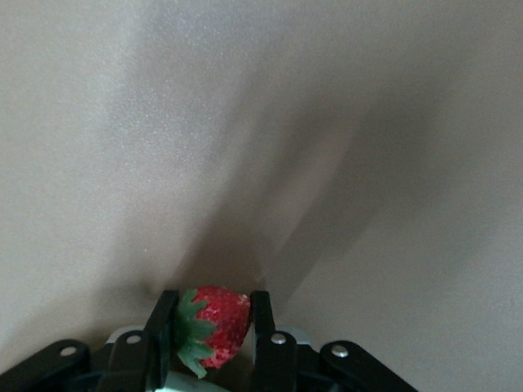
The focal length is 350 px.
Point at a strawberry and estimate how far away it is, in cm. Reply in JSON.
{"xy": [212, 314], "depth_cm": 13.6}
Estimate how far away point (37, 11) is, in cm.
12.6
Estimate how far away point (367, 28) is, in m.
0.126
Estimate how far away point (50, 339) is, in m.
0.163
